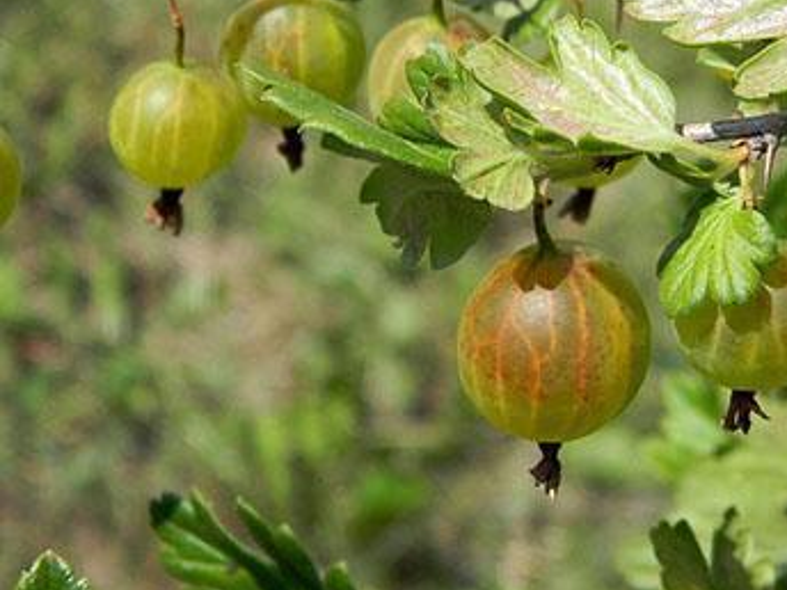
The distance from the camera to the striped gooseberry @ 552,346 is 0.248 metres.
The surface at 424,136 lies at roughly 0.243 metres from the camera.
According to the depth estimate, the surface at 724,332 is 0.249 metres from the camera.
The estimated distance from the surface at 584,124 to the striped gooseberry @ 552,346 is 0.022 metres.
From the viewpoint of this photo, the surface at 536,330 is 0.248 metres away.
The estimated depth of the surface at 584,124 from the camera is 0.238 metres.
